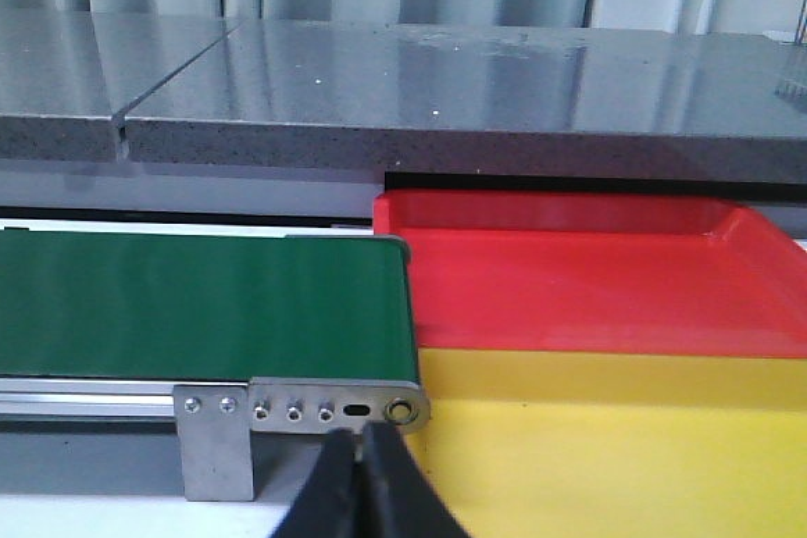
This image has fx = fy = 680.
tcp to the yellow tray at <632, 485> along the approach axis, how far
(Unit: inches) About 7.5 in, forward only.
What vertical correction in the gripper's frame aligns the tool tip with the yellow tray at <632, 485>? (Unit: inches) Shift 5.5 in down.
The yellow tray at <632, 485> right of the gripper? Yes
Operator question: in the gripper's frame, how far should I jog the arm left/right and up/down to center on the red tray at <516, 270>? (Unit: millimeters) Move 119 mm right and 104 mm down.
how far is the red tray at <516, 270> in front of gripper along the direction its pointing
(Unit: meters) 0.420 m.
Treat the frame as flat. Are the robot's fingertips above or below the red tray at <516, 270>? The robot's fingertips appear below the red tray at <516, 270> in the frame.
